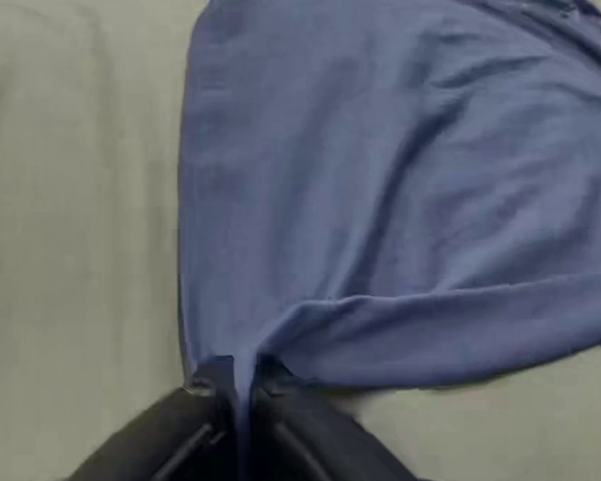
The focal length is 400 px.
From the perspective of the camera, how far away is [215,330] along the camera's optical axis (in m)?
0.14

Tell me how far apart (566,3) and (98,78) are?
58.4 cm

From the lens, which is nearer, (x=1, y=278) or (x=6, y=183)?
(x=1, y=278)

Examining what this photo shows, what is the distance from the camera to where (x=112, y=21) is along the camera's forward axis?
0.29m

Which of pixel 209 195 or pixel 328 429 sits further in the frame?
pixel 209 195

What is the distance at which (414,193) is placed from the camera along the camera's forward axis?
0.601 feet

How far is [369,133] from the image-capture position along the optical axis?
204 millimetres

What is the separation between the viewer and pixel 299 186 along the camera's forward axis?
0.18 m

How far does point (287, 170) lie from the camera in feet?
0.59

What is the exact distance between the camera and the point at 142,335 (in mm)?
139

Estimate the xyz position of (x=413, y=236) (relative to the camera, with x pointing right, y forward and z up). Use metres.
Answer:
(0.049, 0.170, 0.001)

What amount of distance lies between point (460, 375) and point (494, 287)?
4.0 cm

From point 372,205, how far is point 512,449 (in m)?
0.12

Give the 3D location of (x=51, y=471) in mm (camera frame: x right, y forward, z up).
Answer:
(-77, 102, -80)

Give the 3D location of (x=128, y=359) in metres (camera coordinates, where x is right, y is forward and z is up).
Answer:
(-0.060, 0.132, -0.045)

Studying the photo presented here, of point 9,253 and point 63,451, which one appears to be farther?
point 9,253

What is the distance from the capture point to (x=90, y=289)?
14.6 centimetres

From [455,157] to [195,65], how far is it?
176mm

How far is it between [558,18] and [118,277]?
53.1cm

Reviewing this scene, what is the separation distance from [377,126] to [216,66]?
11.8cm

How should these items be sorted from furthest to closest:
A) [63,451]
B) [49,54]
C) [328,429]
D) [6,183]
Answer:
1. [49,54]
2. [6,183]
3. [63,451]
4. [328,429]

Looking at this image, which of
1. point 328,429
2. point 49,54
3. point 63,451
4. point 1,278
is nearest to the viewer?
point 328,429

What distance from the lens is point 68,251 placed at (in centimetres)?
15.5
